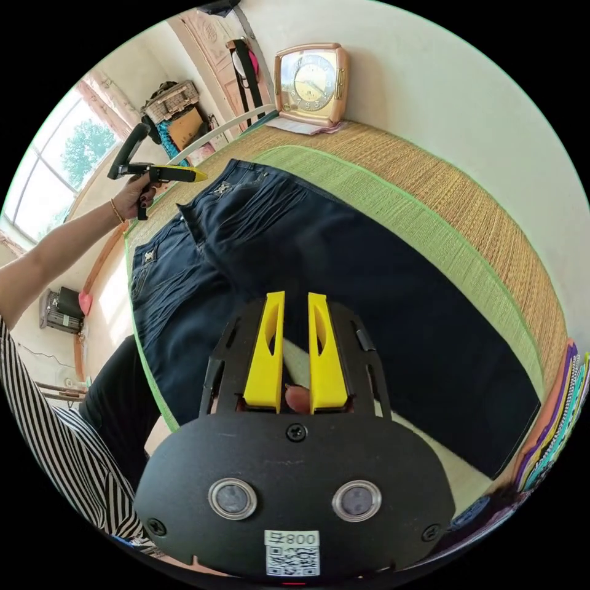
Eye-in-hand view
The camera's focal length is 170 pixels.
Is it the surface at (287, 157) or the surface at (211, 341) that's farther from the camera?
Answer:
The surface at (287, 157)
closest to cam between the surface at (143, 278) and the surface at (184, 415)?
Answer:
The surface at (184, 415)
Between the surface at (279, 258) and the surface at (266, 192), which is further from where the shot was taken?
Answer:
The surface at (266, 192)
The surface at (306, 193) closer than 20 centimetres to the lens? Return a boolean.
Answer:
False
